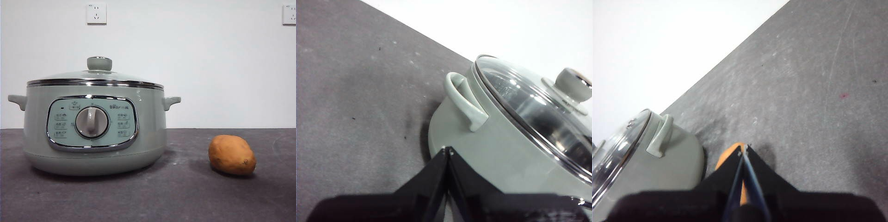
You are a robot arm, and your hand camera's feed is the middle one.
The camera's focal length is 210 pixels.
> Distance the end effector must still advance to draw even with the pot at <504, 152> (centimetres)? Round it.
6
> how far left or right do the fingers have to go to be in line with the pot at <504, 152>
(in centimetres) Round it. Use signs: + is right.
5
